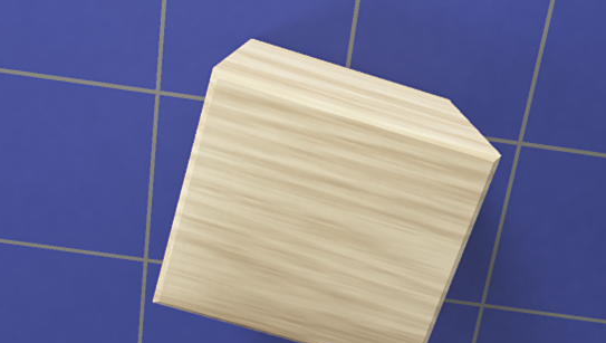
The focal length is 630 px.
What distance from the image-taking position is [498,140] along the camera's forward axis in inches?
7.58

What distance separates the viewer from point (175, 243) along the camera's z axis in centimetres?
13.6

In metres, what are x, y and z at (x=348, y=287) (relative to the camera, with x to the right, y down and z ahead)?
(0.010, 0.025, 0.138)

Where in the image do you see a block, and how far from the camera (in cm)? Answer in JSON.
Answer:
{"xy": [324, 206], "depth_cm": 13.2}

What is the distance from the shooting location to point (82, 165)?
0.201 m

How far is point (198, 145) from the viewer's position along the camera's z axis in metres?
0.130

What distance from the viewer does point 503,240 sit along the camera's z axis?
0.202 meters

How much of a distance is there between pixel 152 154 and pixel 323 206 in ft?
0.278

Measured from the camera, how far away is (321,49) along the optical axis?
0.613 ft

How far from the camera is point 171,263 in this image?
0.452 ft

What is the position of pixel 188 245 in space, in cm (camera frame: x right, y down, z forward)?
(-2.4, 1.6, 13.6)

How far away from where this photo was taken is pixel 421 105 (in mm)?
161
